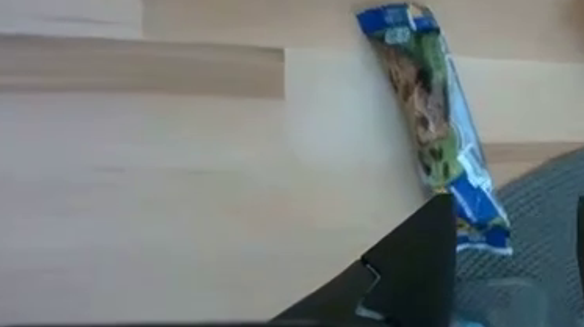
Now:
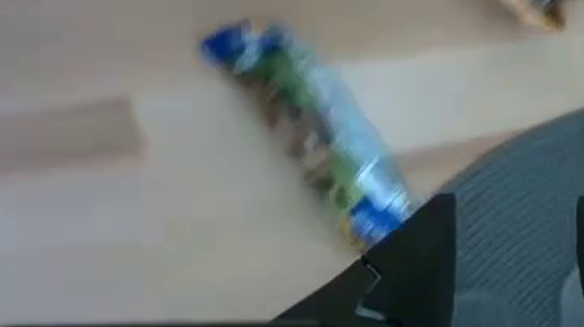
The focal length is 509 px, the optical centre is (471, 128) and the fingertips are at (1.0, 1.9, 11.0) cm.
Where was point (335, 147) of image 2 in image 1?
[450, 126]
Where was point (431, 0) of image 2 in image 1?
[544, 17]
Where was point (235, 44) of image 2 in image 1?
[390, 21]
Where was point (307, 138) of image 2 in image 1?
[431, 113]
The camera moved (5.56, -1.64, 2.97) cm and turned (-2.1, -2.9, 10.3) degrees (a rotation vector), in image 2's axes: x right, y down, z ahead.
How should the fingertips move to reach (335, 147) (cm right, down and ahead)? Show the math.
In image 1: (450, 126)
Lens distortion: small
Corrected for the turn = (450, 126) rotated by (2.1, 2.9, -10.3) degrees = (474, 109)
Disparity in x = 474 − 335 = 139 px
Pixels from centre = 474 − 471 = 3 px
Depth = (focal length × move right − pixels from centre × move ahead) / disparity = (509 × 5.56 − 3 × 2.97) / 139 = (2830.04 − 8.91) / 139 = 2821.13 / 139 = 20.3 cm
Right of the camera = (x − centre x) × depth / focal length = (335 − 471) × 20.3 / 509 = -5.4 cm
Down from the camera = (y − centre y) × depth / focal length = (147 − 128) × 20.3 / 509 = 0.8 cm
Offset = (right, down, depth) − fingertips = (-5.4, 0.8, 20.3) − (1.0, 1.9, 11.0) = (-6.4, -1.1, 9.3) cm
If I closed now, would that point be between the fingertips? no
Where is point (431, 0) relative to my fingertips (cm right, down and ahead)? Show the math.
In image 1: (544, 17)
Lens distortion: small
Corrected for the turn = (544, 17) rotated by (2.1, 2.9, -10.3) degrees = (548, -17)
Disparity in x = 548 − 431 = 117 px
Pixels from centre = 548 − 471 = 77 px
Depth = (focal length × move right − pixels from centre × move ahead) / disparity = (509 × 5.56 − 77 × 2.97) / 117 = (2830.04 − 228.69) / 117 = 2601.35 / 117 = 22.2 cm
Right of the camera = (x − centre x) × depth / focal length = (431 − 471) × 22.2 / 509 = -1.7 cm
Down from the camera = (y − centre y) × depth / focal length = (0 − 128) × 22.2 / 509 = -5.6 cm
Offset = (right, down, depth) − fingertips = (-1.7, -5.6, 22.2) − (1.0, 1.9, 11.0) = (-2.7, -7.5, 11.2) cm
If I closed now, would that point be between the fingertips? no
